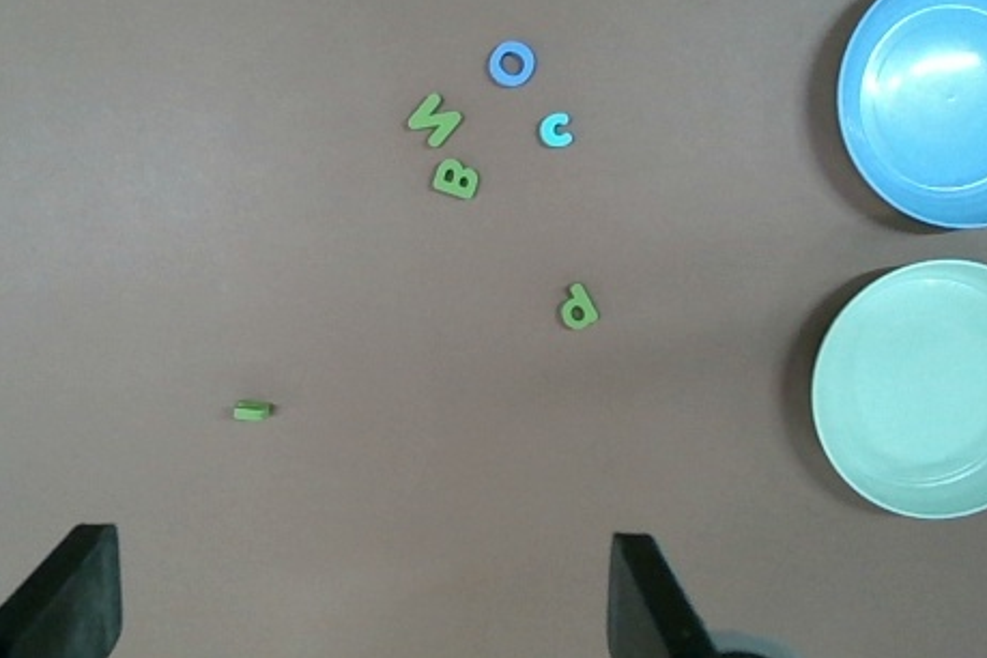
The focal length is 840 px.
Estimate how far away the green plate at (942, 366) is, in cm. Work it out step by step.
True size ≈ 19.8 cm
Edge pixels: (942, 261), (942, 517)
Size in pixels = 517 - 261 = 256 px
Depth = focal length × true size / size in pixels = 840 × 19.8 / 256 = 65.0 cm
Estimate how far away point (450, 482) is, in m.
0.647
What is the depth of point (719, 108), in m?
0.630
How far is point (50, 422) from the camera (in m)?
0.640
